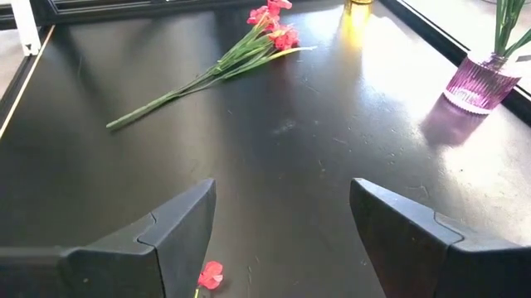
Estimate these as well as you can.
Prompt: Which side border of the image, left or right, has less space between it and the purple vase seen at (485,79)?
Response: right

Prompt: Measuring how far the purple vase seen at (485,79) is from the red bloom seen at (284,36), with the tape's end hooked on the red bloom seen at (284,36), which way does the tape run across the photo: left or right?
Response: right

